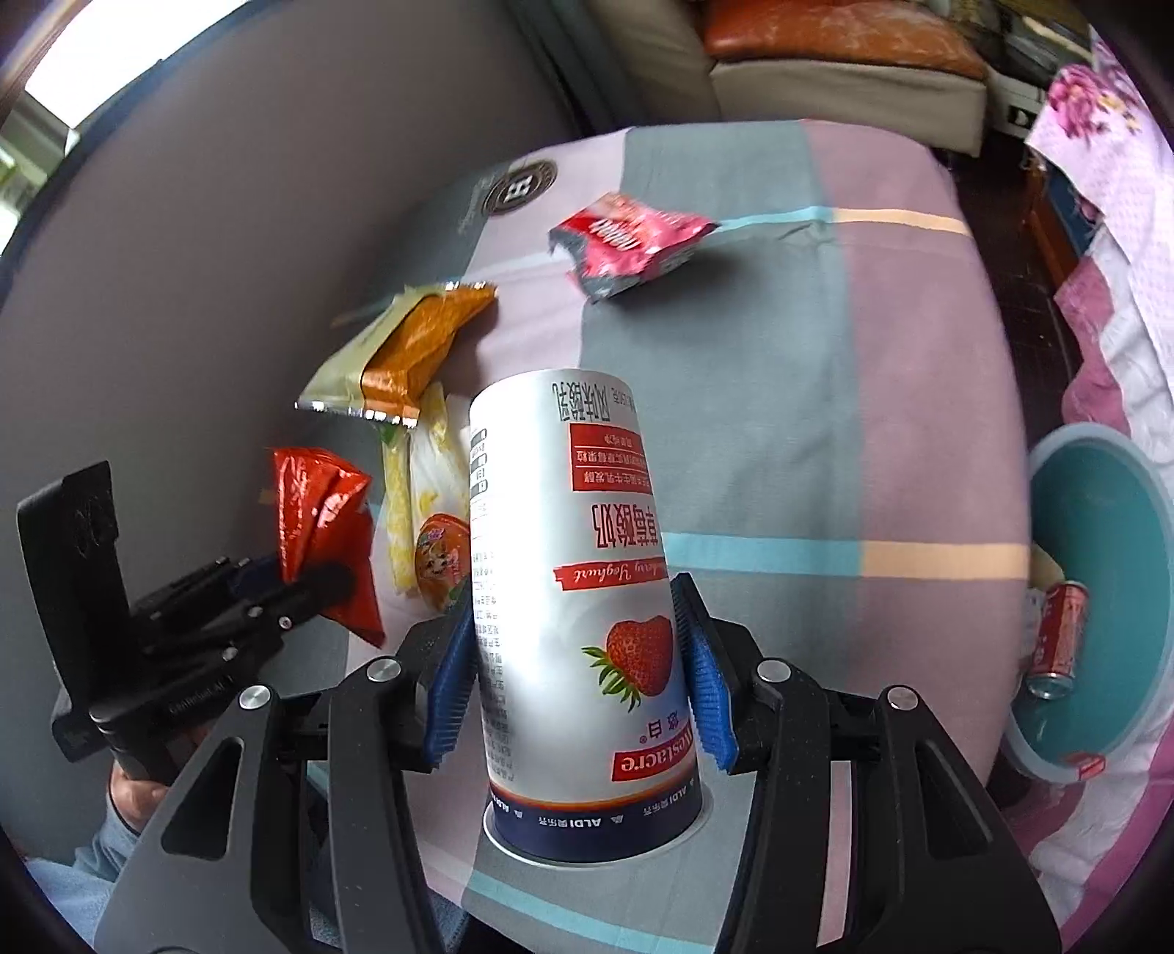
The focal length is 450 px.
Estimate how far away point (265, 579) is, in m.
0.18
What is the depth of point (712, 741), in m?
0.07
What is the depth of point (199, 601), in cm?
16.1
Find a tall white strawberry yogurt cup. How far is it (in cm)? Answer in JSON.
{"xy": [585, 707], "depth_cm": 7.9}
